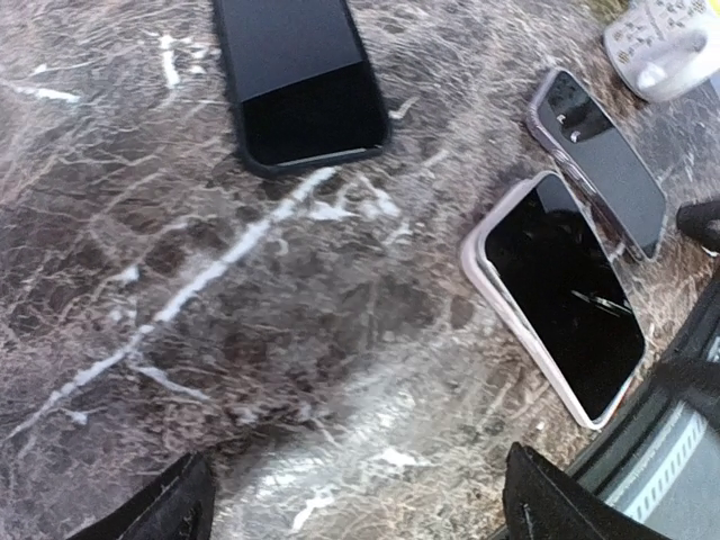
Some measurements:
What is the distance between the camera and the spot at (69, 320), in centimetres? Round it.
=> The camera is 14 cm from the spot at (69, 320).
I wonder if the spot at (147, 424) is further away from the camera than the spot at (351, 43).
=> no
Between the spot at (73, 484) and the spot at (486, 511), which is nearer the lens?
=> The spot at (73, 484) is nearer the lens.
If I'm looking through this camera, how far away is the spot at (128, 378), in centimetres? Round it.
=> It's about 15 cm away.
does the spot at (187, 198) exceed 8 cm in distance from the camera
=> yes
